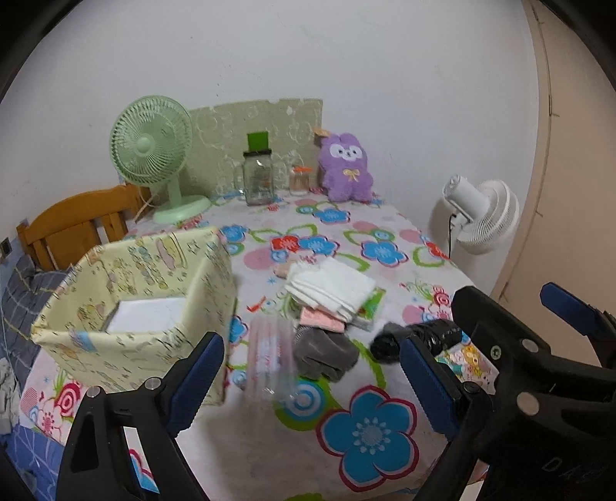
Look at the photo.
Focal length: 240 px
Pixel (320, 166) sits 61.8 centimetres from the camera.
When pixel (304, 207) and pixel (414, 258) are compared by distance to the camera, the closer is pixel (414, 258).
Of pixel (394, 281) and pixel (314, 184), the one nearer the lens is pixel (394, 281).
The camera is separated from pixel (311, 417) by 17.1 centimetres.
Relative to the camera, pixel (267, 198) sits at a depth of 57.5 centimetres.
